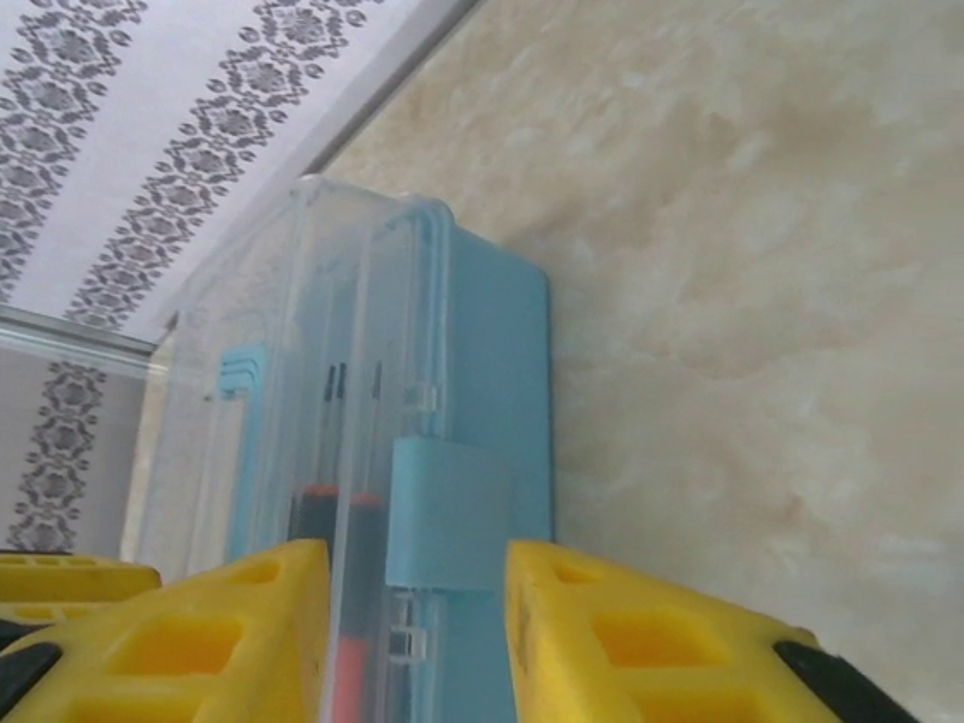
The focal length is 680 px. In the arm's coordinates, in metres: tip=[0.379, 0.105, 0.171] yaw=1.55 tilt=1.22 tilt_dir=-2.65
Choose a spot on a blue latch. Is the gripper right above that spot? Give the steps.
Blue latch: at (457, 508)
Spot straight below the gripper: (900, 624)
Gap right in the image ≈ -0.093 m
Gap up in the image ≈ 0.038 m
Image right, in the arm's axes = (cos(yaw), sin(yaw)) = (cos(1.55), sin(1.55)) = (0.021, 1.000)
Image up, in the arm's axes = (-sin(yaw), cos(yaw)) = (-1.000, 0.021)
Move = gap right × image right + gap up × image up = -0.093 × (0.021, 1.000) + 0.038 × (-1.000, 0.021) = (-0.040, -0.092) m
Goal = tip + move = (0.379, 0.105) + (-0.040, -0.092) = (0.339, 0.013) m
Distance to move = √((-0.040)² + (-0.092)²) = 0.100 m
Lined up (within 0.02 m)? 0.100 ≥ 0.02, so no
